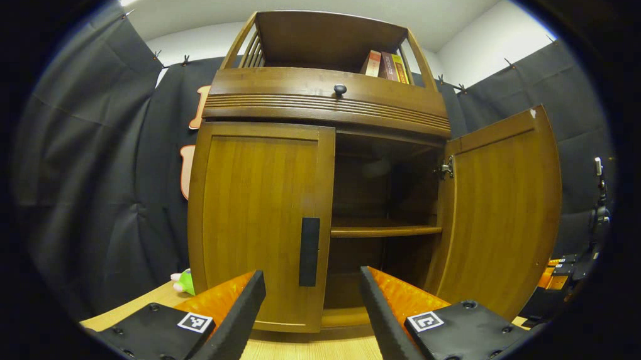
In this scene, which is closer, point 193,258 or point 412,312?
point 412,312

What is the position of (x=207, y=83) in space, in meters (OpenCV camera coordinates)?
(-0.608, -0.605, 0.855)

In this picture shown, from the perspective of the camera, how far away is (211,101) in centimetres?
35.6

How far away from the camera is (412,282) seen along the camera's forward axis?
475mm

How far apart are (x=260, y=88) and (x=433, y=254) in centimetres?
59.6

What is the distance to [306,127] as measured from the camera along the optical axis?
0.382 metres

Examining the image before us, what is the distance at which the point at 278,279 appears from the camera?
13.71 inches

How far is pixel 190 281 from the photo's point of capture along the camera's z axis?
1.623 feet

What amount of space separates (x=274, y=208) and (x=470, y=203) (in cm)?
38.5

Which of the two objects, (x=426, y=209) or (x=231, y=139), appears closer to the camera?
(x=231, y=139)

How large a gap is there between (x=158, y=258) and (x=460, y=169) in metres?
1.292

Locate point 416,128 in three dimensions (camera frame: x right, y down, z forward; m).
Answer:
(0.216, -0.130, 0.401)

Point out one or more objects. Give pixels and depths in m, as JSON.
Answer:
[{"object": "shelf", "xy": [384, 228], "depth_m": 0.424}, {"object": "black vertical handle", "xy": [309, 251], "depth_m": 0.325}, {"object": "green toy", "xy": [185, 281], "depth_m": 0.492}, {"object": "wooden shoe cabinet", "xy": [324, 102], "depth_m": 0.385}]

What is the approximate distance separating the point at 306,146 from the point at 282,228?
0.598 feet

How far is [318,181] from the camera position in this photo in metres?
0.378

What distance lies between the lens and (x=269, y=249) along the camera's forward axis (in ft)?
1.159

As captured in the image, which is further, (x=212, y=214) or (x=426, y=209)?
(x=426, y=209)

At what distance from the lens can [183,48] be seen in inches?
34.98
